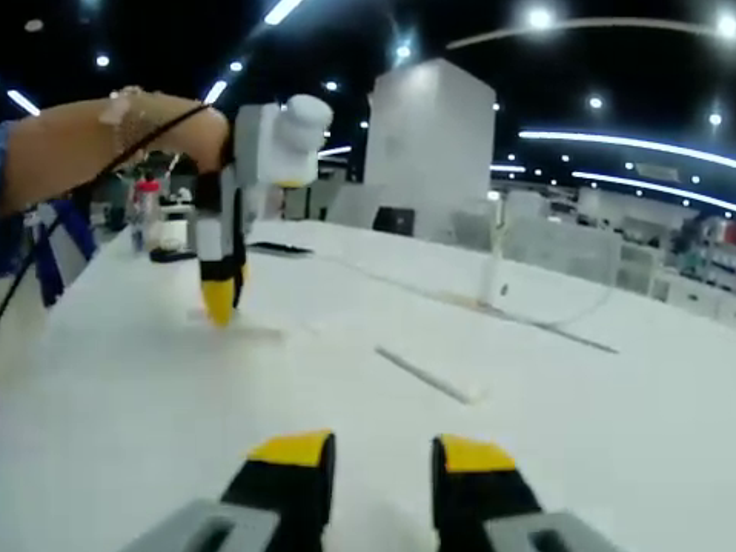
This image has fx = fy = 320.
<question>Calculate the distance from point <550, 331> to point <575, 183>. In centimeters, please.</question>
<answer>About 561.3 centimeters.</answer>
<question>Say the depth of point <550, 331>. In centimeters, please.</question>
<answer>About 38.2 centimeters.</answer>
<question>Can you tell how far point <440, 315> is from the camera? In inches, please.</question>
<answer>About 15.9 inches.</answer>
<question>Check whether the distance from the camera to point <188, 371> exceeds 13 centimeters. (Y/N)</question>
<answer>Y.</answer>
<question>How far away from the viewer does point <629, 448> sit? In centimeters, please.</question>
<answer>About 14.6 centimeters.</answer>
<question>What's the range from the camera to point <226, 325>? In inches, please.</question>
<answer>About 12.1 inches.</answer>
